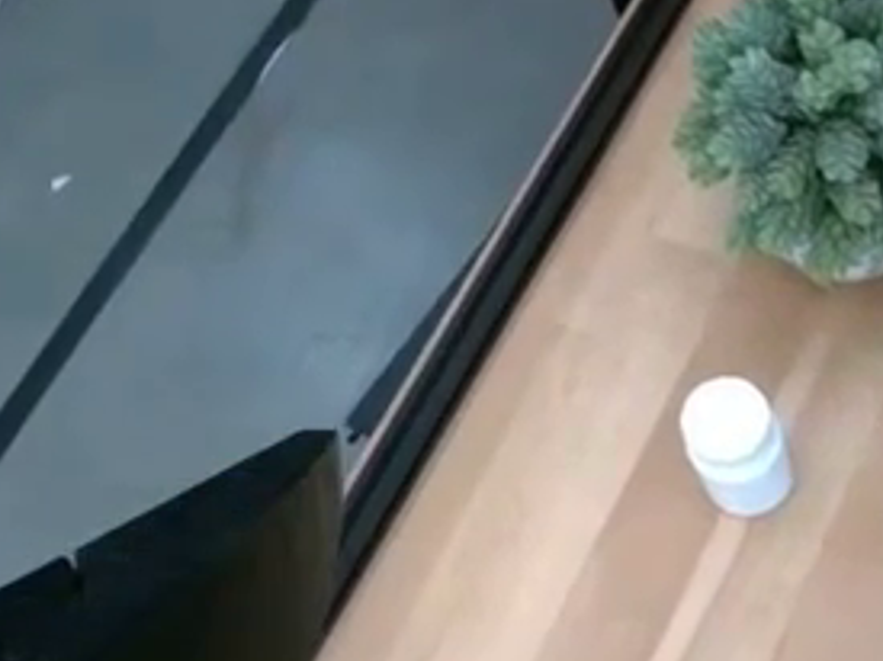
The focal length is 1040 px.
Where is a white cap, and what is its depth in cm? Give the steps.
Location: (724, 418)
Edge pixels: (682, 420), (772, 420)
Apparent size = 772 - 682 = 90 px
Real size ≈ 3.5 cm
Distance = focal length × real size / apparent size = 1040 × 3.5 / 90 = 40.4 cm
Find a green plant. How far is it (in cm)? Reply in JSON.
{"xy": [852, 113], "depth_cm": 41.0}
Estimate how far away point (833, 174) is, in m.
0.407
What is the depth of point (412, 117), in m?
1.885
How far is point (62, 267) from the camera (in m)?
1.976
